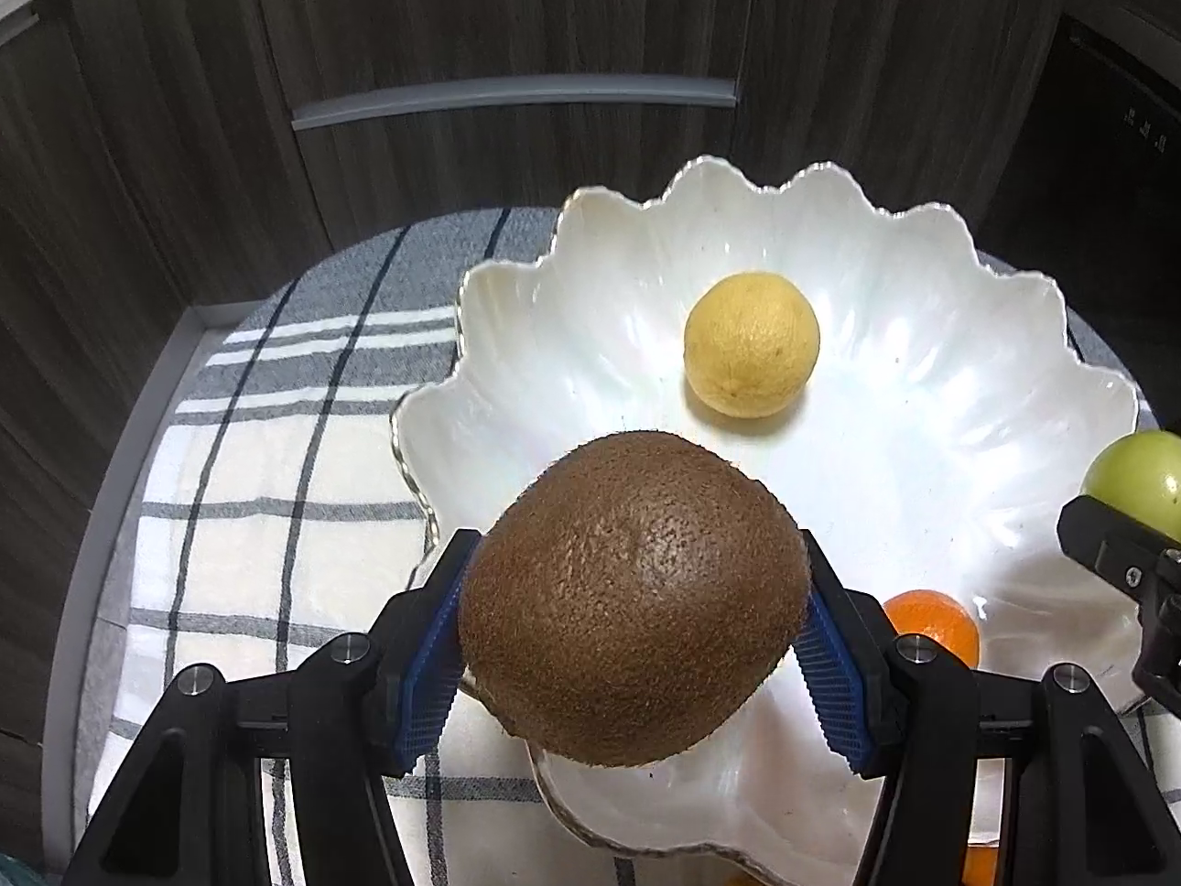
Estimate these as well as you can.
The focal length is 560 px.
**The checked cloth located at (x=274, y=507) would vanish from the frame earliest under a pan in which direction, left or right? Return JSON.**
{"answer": "right"}

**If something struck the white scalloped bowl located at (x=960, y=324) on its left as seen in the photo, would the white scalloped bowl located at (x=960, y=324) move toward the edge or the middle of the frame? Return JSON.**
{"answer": "the edge"}

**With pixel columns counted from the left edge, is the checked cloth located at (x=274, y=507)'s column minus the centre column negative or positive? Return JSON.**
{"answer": "negative"}

